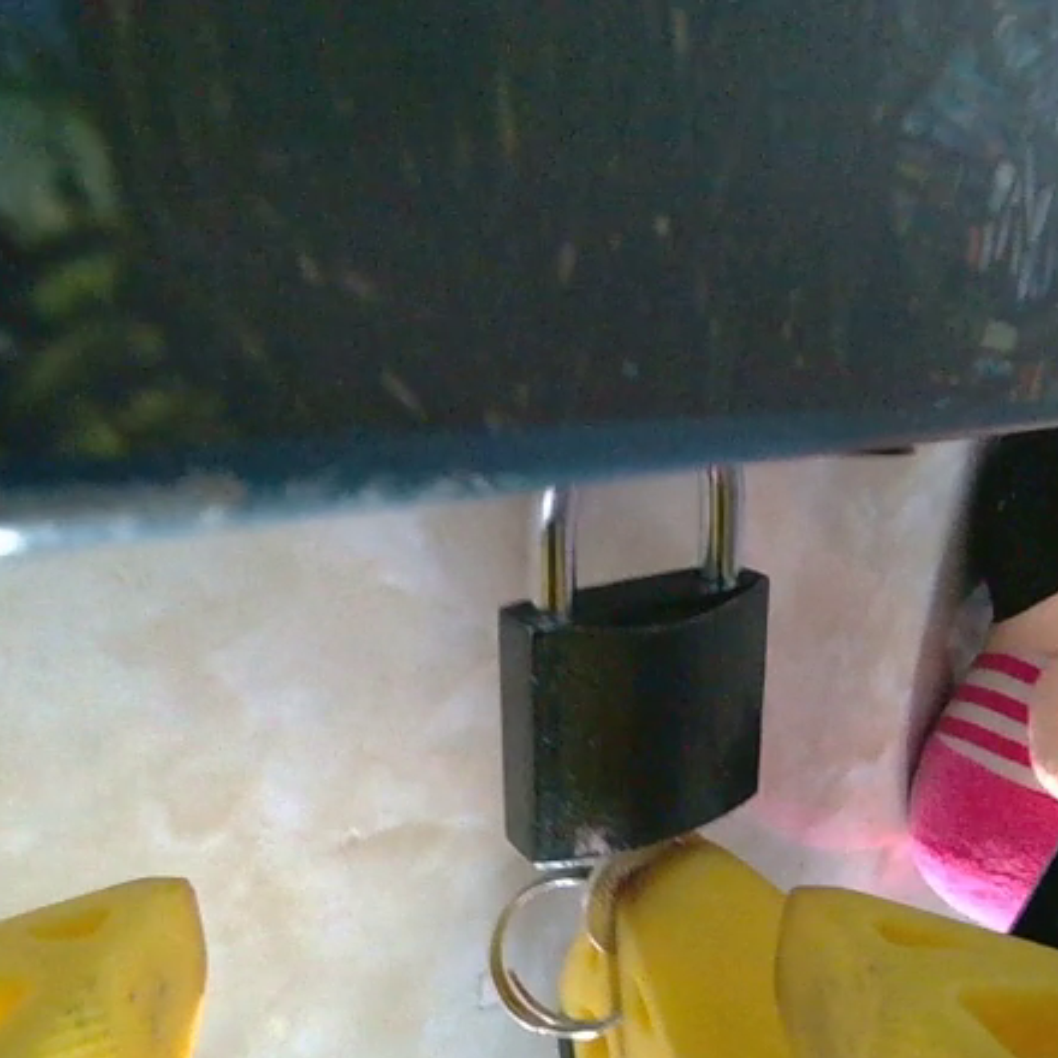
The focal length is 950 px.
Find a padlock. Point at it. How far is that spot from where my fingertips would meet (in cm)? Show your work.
Where the fingertips would meet: pixel (490, 930), depth ≈ 9.4 cm
Padlock: pixel (633, 679), depth ≈ 10.1 cm
Ahead = object depth - fingertip depth = 10.1 - 9.4 = 0.7 cm
Right of the fingertips ≈ 1.5 cm
Down from the fingertips ≈ -2.4 cm
Straight-line distance = sqrt(ahead^2 + right^2 + down^2) = sqrt(0.7^2 + 1.5^2 + (-2.4)^2) = 2.9 cm
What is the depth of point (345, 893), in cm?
14.3
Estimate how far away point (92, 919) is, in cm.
8.2
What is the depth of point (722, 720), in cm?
10.7
